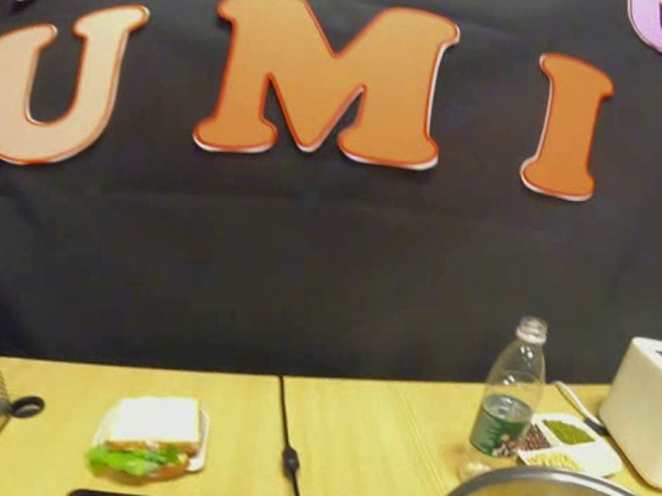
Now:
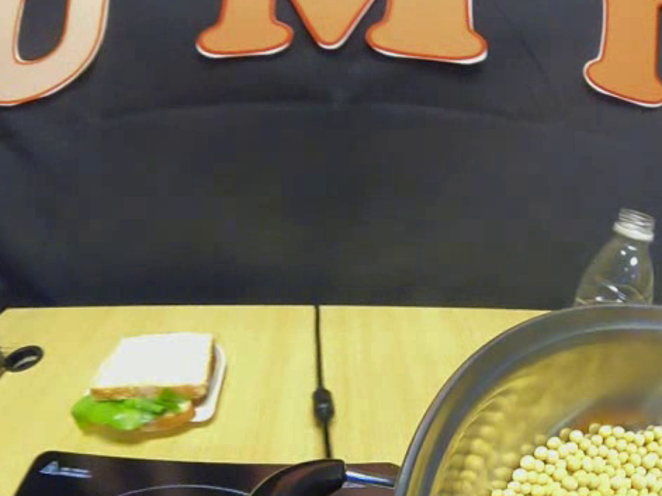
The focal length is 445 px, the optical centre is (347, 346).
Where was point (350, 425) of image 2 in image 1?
[312, 476]
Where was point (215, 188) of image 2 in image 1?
[198, 267]
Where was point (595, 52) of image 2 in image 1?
[533, 151]
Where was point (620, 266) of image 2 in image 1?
[520, 358]
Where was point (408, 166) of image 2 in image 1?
[363, 258]
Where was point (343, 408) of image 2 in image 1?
[306, 463]
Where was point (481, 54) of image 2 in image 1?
[433, 159]
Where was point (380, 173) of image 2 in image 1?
[339, 263]
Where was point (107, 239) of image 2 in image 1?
[97, 301]
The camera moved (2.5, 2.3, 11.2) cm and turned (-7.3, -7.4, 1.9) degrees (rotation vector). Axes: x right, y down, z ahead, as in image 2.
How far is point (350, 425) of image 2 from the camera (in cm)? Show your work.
In image 1: (312, 476)
Lens distortion: too large to triangulate
Depth ≈ 38.8 cm
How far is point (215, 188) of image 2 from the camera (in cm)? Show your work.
In image 1: (198, 267)
Lens distortion: too large to triangulate
Depth ≈ 54.8 cm
